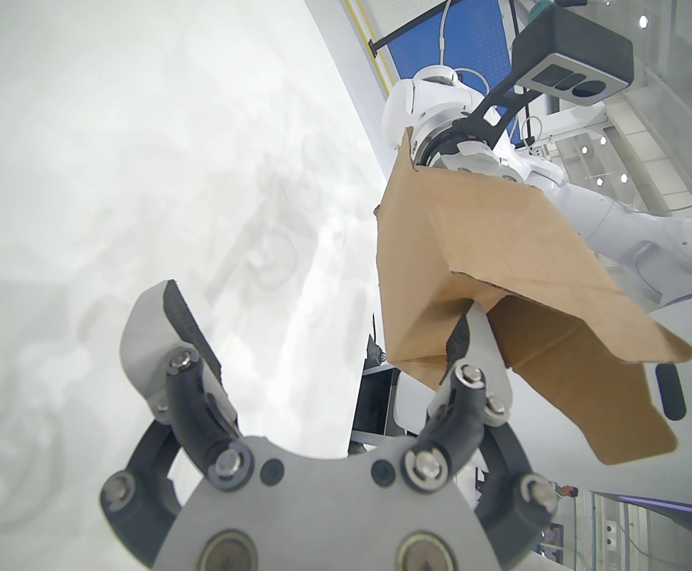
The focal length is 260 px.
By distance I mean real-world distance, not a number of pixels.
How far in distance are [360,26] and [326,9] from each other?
58.3cm

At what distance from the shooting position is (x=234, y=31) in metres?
0.282

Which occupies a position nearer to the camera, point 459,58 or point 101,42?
point 101,42

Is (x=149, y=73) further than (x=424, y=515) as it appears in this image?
Yes

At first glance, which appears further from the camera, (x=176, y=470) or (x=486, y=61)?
(x=486, y=61)

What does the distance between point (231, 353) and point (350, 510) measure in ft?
0.727

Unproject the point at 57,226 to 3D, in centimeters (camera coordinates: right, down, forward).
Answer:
(-17.0, -3.9, 14.9)

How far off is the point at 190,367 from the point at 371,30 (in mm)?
3317

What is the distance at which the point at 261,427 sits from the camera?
265mm

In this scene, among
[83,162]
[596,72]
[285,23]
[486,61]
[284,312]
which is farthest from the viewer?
[486,61]

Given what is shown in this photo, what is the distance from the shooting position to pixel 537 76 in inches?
5.51

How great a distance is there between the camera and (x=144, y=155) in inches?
7.77

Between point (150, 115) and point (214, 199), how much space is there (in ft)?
0.263

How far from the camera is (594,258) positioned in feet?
0.372

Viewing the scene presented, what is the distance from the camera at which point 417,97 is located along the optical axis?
0.262 metres

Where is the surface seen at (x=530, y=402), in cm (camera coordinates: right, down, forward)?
(32.6, 18.4, 40.6)

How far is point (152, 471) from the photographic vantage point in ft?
0.225

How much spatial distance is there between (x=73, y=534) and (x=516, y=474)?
0.232 m

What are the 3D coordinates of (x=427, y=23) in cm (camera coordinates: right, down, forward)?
(81.3, -223.8, 201.7)

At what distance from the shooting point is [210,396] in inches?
3.00

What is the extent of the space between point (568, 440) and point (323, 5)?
261.4cm

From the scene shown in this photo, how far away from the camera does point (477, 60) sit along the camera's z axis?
2.074m

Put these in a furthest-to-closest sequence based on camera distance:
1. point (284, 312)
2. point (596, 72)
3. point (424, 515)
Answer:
point (284, 312) > point (596, 72) > point (424, 515)
